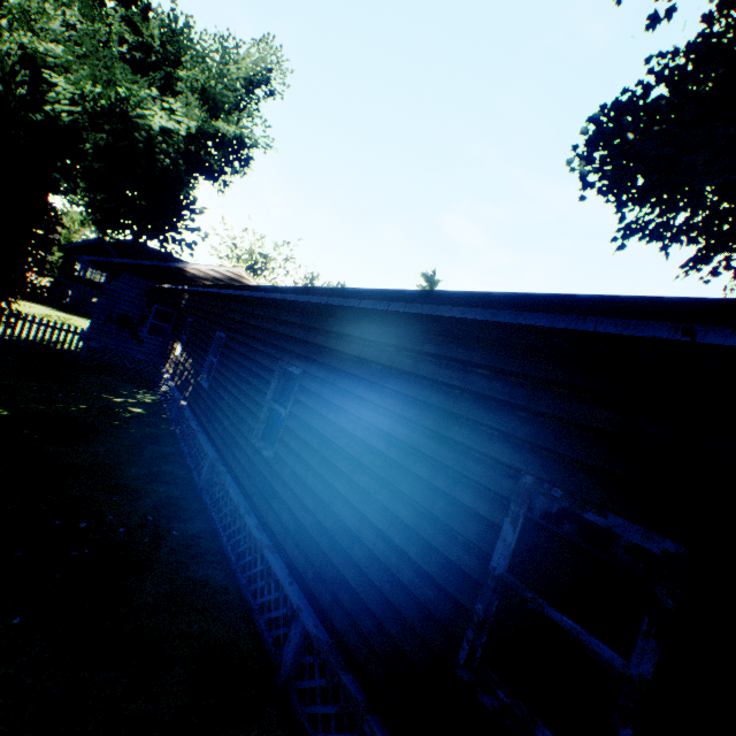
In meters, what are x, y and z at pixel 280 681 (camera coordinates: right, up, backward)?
(-1.04, -3.72, -4.37)

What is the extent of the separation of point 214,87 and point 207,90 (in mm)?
1019

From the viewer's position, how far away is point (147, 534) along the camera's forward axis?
6.36 m

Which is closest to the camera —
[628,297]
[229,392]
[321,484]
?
[628,297]

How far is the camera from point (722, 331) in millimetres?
1193

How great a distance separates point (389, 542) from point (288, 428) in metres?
2.80

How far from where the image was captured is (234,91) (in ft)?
101

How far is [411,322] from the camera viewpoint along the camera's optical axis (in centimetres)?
362

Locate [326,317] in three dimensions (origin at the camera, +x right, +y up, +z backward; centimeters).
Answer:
(-67, 80, -591)

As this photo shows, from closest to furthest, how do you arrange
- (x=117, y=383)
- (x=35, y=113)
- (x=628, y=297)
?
(x=628, y=297), (x=35, y=113), (x=117, y=383)

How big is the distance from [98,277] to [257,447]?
87.9m

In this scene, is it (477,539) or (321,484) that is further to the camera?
(321,484)

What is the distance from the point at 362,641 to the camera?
357cm

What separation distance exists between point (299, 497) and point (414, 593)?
90.5 inches

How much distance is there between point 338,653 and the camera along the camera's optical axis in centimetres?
375

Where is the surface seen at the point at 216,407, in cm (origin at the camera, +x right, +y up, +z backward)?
(-370, -97, -899)

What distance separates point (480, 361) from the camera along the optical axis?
3.39 metres

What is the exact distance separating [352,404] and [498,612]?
13.6 feet

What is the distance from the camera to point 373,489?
13.2ft

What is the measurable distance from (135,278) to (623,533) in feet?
64.7

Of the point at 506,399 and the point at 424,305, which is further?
the point at 506,399

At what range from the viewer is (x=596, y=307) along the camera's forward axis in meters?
1.47
